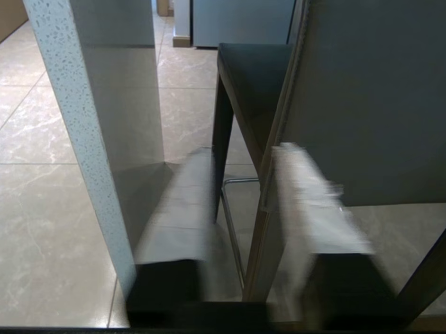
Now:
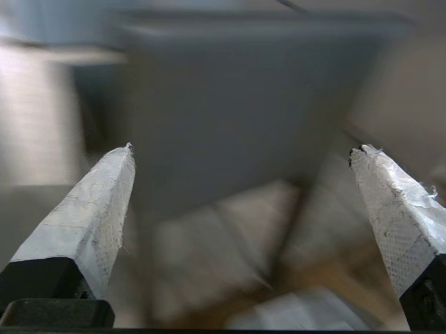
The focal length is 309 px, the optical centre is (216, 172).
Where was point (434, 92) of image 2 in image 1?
out of view
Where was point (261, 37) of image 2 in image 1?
out of view
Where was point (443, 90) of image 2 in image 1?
out of view
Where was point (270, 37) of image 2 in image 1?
out of view
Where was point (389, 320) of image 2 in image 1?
out of view
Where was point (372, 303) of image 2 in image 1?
out of view
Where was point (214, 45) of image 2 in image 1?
out of view
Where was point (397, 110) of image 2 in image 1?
out of view
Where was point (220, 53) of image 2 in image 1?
out of view
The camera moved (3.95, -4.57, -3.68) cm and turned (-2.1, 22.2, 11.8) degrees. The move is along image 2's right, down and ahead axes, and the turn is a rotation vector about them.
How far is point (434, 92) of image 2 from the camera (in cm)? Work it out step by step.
Same point in image 1: out of view, so can't triangulate
Depth: about 120.4 cm
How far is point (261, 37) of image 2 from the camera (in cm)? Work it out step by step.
Same point in image 1: out of view, so can't triangulate
Depth: about 29.0 cm
